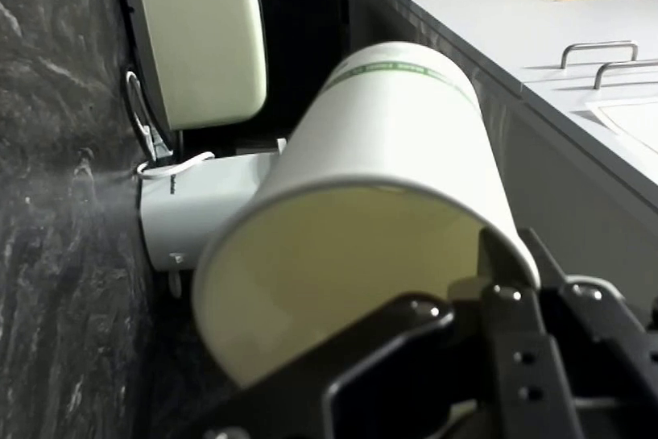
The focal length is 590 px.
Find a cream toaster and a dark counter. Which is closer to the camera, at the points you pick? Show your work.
Cream toaster: pixel (202, 39), depth ≈ 83.7 cm
Dark counter: pixel (2, 233), depth ≈ 35.3 cm
Comparison: 35.3 < 83.7
Answer: dark counter
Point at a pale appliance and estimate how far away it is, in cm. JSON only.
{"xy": [194, 217], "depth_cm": 74.3}
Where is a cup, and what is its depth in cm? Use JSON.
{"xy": [395, 135], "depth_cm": 15.0}
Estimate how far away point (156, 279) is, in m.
0.777
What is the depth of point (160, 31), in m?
0.816
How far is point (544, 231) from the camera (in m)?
0.783
